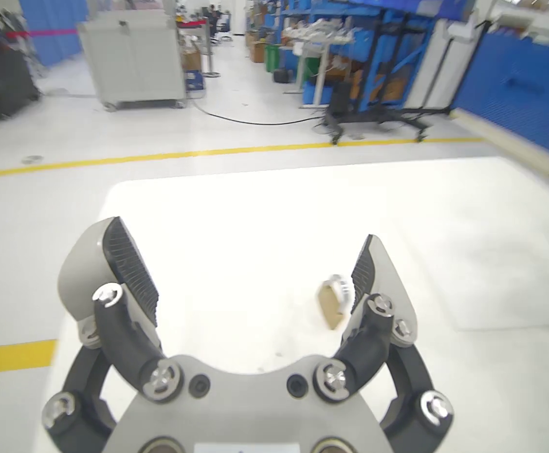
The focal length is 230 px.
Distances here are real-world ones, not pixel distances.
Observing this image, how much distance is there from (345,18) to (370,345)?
12.820 ft

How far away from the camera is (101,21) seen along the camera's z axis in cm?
197.2

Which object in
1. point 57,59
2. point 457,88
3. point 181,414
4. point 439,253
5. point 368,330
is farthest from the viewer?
point 57,59

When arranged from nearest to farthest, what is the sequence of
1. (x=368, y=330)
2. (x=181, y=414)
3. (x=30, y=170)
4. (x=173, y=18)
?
(x=181, y=414) → (x=368, y=330) → (x=30, y=170) → (x=173, y=18)

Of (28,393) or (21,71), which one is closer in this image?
(28,393)

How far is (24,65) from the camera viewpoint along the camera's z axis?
92.21 inches

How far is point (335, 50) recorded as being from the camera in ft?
9.06

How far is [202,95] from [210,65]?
5.133 feet

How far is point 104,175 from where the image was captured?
1611mm

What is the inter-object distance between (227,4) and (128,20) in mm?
5201

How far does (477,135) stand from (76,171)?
3.99m

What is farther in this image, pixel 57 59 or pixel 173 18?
pixel 57 59

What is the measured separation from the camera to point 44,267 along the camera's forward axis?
103.4cm

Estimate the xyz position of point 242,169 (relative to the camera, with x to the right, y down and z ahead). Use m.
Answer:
(-0.254, -0.456, 1.843)

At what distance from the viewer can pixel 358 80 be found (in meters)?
2.61

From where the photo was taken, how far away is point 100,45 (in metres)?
2.10

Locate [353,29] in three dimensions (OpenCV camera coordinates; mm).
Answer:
(869, -2150, 2486)

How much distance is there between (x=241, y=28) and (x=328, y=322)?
322.86 inches

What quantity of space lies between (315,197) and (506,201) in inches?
16.38

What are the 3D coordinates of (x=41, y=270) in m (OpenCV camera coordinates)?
(-1.174, 0.223, 1.022)

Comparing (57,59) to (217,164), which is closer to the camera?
(217,164)

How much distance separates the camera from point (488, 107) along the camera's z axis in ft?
8.50

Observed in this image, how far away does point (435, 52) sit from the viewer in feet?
8.06
